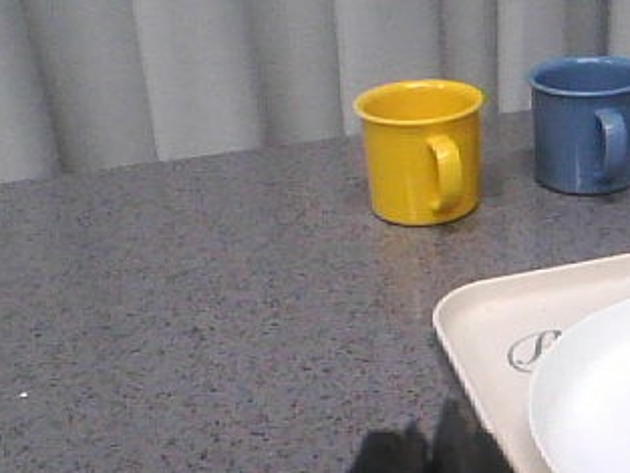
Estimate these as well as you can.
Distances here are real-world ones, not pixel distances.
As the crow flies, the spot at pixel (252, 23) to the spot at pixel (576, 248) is 30.0 centimetres.
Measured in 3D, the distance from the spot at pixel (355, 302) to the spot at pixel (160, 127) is 27.6 centimetres.
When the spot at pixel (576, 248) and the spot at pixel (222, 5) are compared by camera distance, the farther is the spot at pixel (222, 5).
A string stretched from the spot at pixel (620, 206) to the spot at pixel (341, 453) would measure 27.7 centimetres.
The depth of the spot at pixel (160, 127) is 72.5 centimetres.
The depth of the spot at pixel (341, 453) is 39.6 centimetres.
